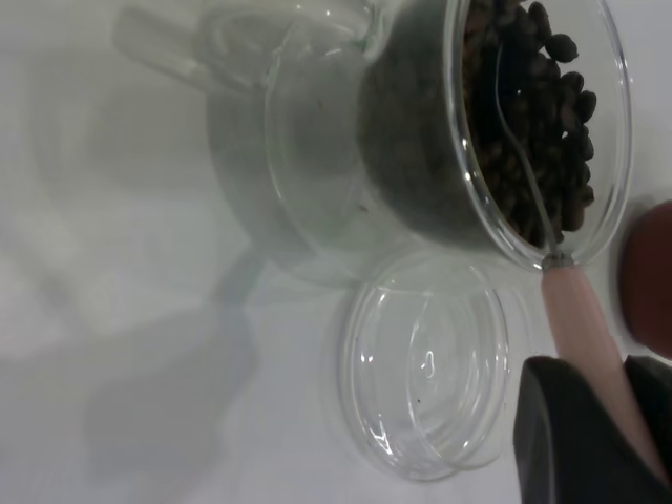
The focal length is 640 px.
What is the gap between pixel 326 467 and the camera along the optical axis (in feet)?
0.728

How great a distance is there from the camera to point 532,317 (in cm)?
30.7

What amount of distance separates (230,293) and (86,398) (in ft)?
0.165

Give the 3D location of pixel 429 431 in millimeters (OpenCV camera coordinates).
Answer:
(34, 68, 256)

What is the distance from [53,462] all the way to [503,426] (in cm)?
19.4

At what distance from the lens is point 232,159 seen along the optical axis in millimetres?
199

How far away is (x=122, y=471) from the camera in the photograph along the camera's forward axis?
0.175 meters

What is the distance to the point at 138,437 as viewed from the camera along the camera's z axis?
178 mm

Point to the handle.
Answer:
[576,316]

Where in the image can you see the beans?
(536, 116)

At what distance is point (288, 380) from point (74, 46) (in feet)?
0.383

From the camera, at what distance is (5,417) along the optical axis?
0.156 meters

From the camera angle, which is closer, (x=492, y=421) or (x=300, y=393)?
(x=300, y=393)

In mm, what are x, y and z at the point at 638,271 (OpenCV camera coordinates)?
(156, 6, 342)

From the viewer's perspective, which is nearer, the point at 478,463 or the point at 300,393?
the point at 300,393

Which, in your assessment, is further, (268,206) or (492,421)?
(492,421)

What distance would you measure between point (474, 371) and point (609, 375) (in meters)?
0.159

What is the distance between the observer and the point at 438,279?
25.9 centimetres

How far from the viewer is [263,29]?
0.208 m
